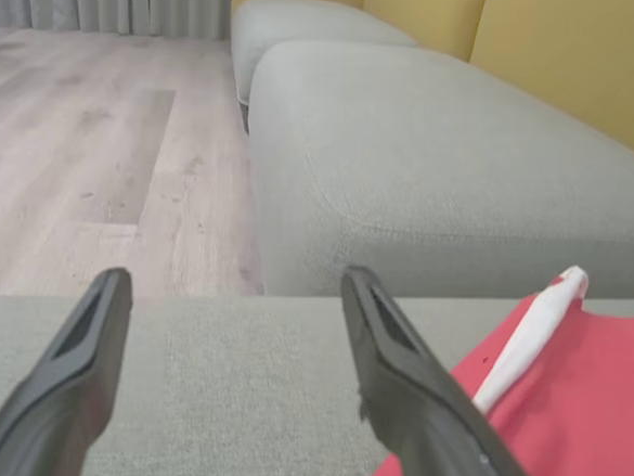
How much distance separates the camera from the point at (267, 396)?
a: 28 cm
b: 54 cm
a
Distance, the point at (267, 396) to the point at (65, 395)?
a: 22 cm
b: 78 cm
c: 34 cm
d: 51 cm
a
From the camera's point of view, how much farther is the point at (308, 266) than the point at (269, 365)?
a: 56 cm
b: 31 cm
b
